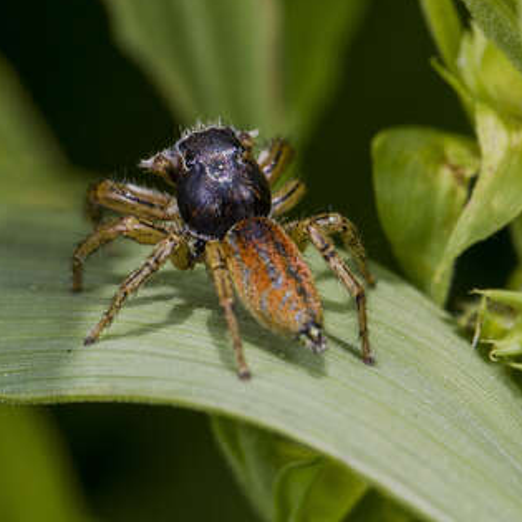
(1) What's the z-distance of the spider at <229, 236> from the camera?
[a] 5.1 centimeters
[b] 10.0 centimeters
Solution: [a] 5.1 centimeters
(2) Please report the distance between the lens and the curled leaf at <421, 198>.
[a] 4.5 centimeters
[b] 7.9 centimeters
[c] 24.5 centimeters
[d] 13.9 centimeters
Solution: [a] 4.5 centimeters
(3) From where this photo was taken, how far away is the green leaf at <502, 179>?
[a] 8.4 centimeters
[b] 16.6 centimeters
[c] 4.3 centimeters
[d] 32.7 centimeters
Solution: [c] 4.3 centimeters
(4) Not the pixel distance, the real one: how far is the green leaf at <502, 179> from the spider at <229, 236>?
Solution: 1.1 centimeters
